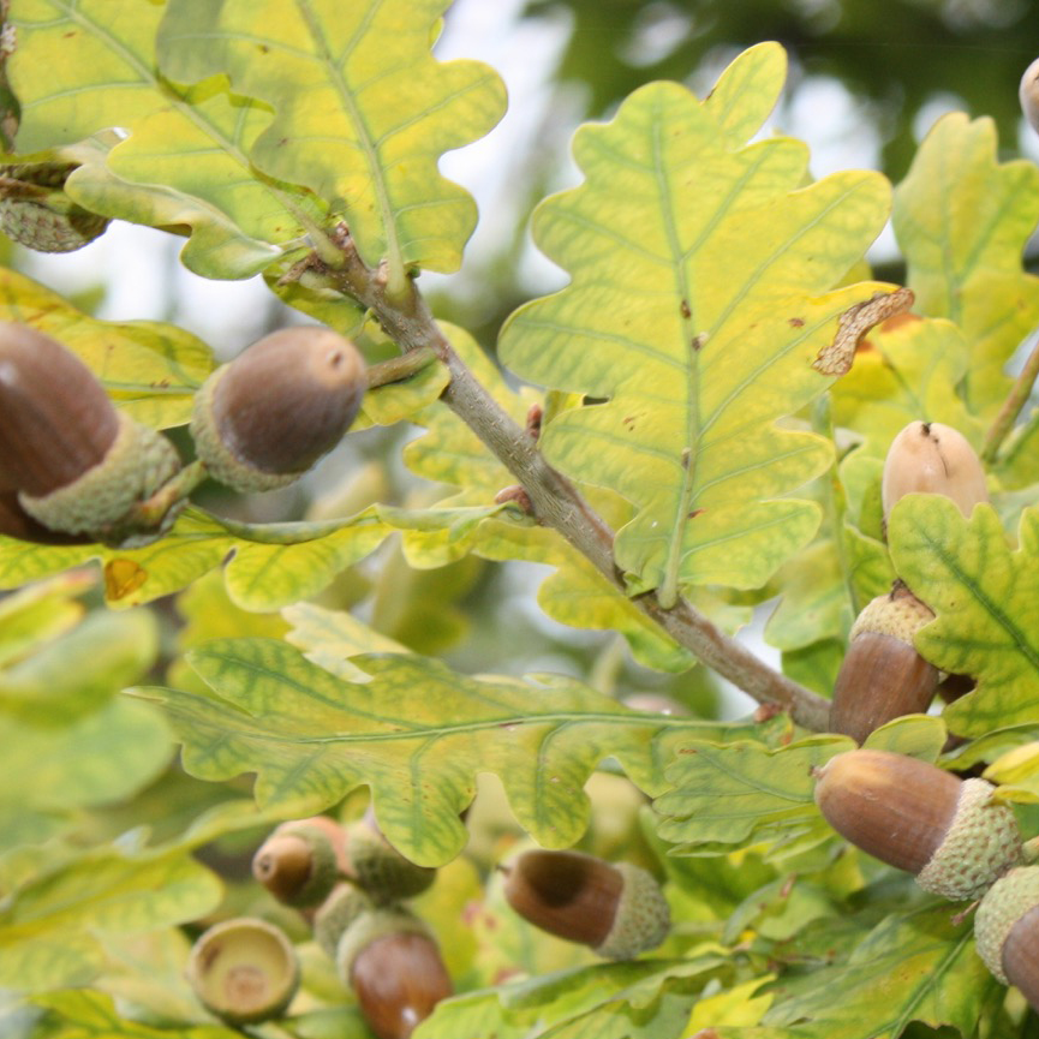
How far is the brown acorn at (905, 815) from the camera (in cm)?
55.9
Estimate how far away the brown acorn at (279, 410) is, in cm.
54.7
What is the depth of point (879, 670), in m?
0.580
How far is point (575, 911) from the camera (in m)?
0.615
